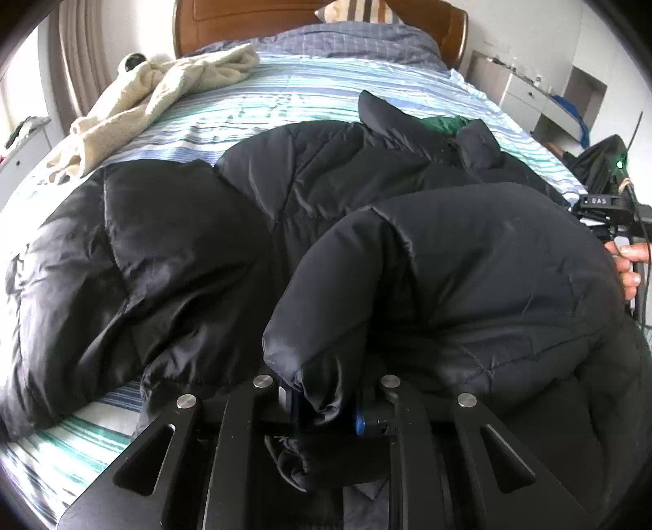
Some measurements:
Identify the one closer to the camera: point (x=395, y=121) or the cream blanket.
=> point (x=395, y=121)
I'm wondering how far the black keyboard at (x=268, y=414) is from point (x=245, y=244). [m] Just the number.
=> No black keyboard in view
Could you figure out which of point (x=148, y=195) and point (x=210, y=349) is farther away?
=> point (x=148, y=195)
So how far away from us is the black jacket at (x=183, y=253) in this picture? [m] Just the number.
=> 0.11
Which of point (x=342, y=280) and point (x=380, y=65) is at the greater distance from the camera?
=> point (x=380, y=65)
